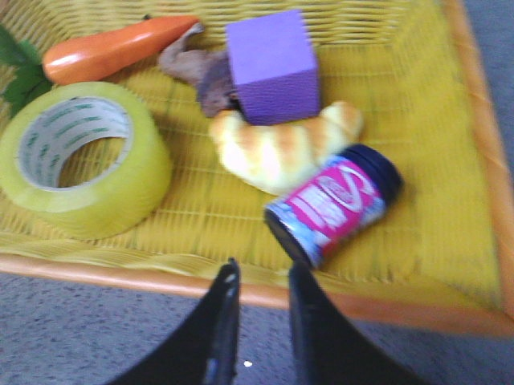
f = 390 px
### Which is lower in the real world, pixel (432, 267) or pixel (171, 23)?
It's pixel (432, 267).

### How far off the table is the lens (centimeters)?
It's 26.8 centimeters up.

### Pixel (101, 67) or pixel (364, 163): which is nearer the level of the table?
It's pixel (101, 67).

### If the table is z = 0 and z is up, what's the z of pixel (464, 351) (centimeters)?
It's 0.0 centimeters up.

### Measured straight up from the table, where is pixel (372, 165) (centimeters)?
Its height is 5.9 centimeters.

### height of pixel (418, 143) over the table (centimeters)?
It's 2.3 centimeters up.

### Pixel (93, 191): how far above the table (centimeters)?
Its height is 6.0 centimeters.

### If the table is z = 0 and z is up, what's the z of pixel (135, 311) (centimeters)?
It's 0.0 centimeters up.

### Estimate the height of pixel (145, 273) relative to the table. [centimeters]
It's 7.3 centimeters up.

